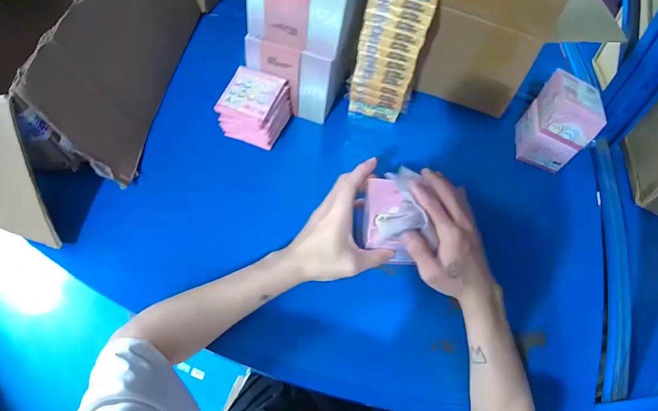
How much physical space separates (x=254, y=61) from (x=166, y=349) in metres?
0.40

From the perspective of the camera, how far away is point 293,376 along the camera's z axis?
1.245 ft

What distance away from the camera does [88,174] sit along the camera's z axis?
16.71 inches

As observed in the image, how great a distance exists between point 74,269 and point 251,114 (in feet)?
1.13

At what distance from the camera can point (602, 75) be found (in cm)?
68.7

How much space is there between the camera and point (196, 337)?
0.36m

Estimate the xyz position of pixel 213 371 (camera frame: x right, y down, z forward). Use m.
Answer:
(-0.448, 0.675, 1.246)

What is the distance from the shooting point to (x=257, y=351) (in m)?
0.38

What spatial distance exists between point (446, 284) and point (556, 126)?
1.050 ft

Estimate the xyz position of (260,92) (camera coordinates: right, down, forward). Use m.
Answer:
(-0.093, -0.153, 0.457)

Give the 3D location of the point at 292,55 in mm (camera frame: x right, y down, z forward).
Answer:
(-48, -199, 436)

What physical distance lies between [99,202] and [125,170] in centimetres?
6.5

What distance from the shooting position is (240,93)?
1.505ft

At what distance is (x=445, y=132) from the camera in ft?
1.88

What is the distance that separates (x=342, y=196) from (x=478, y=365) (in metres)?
0.25

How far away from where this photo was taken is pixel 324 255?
38.0cm

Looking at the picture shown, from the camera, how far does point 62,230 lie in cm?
39.1

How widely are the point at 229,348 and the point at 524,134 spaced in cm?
55.7
